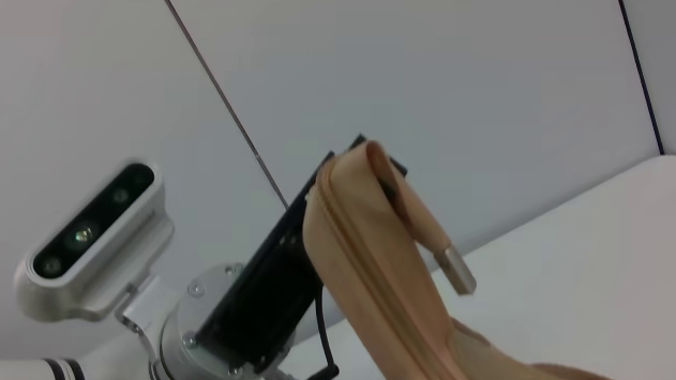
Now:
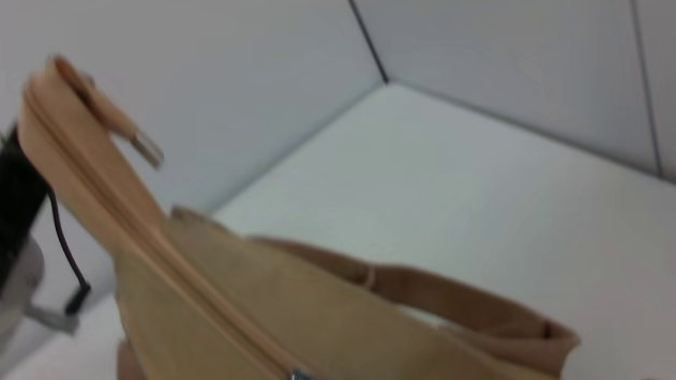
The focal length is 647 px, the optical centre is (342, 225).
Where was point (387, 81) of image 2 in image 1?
[663, 153]
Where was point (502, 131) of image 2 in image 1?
out of view
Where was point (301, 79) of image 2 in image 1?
[561, 136]
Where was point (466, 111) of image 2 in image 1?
out of view
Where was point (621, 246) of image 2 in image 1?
out of view
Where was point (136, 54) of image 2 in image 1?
[395, 91]
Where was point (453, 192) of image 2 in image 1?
out of view
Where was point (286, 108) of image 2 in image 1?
[537, 166]
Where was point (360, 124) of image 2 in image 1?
[623, 195]
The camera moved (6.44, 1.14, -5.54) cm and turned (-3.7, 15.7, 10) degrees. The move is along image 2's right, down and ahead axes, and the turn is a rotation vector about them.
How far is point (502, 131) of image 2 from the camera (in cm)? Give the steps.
Match in image 1: out of view, so can't triangulate
Estimated depth ≈ 65.5 cm
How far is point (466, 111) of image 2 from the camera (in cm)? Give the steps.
Match in image 1: out of view, so can't triangulate
Estimated depth ≈ 70.7 cm
